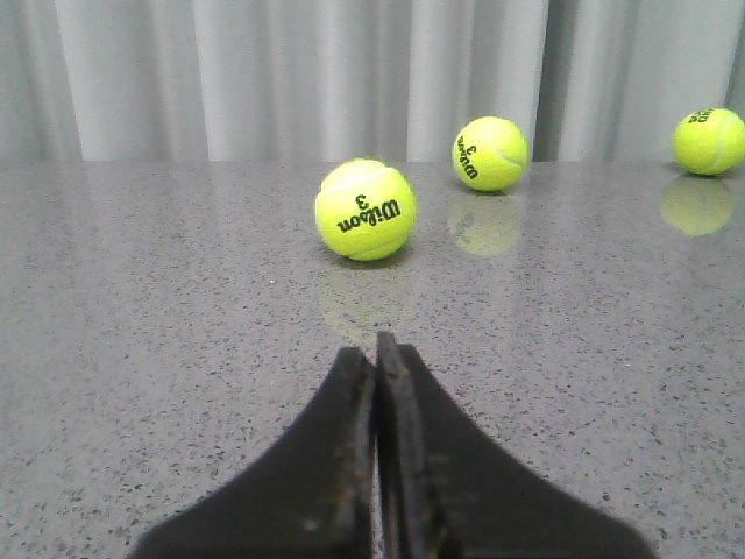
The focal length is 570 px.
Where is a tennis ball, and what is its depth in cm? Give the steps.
Location: (366, 200)
Edge pixels: (316, 209), (416, 209)
Size in pixels = 416 - 316 = 100 px
Real size ≈ 6.3 cm
Depth = focal length · real size / size in pixels = 570 · 6.3 / 100 = 35.9 cm
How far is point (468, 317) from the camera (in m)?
0.313
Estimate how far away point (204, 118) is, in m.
0.629
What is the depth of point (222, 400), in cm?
24.8
